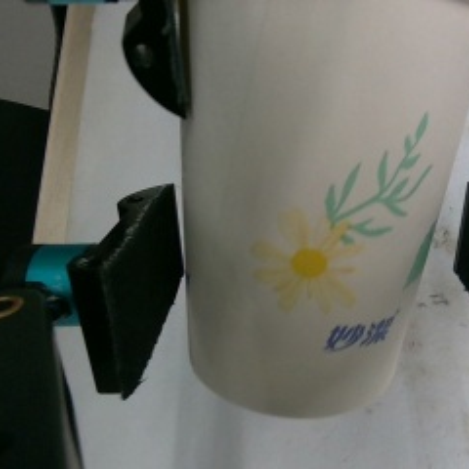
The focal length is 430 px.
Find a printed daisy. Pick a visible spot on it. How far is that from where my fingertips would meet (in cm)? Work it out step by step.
Where the fingertips would meet: pixel (318, 258), depth ≈ 11.2 cm
Printed daisy: pixel (303, 270), depth ≈ 6.8 cm
Forward = object depth - fingertip depth = 6.8 - 11.2 = -4.4 cm
Right of the fingertips ≈ -0.6 cm
Down from the fingertips ≈ -0.1 cm
Straight-line distance = sqrt(forward^2 + right^2 + down^2) = sqrt((-4.4)^2 + (-0.6)^2 + (-0.1)^2) = 4.4 cm
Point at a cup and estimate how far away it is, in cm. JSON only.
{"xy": [333, 83], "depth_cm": 5.6}
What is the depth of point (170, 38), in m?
0.064
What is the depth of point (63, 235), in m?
0.176
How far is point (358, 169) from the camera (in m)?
0.062
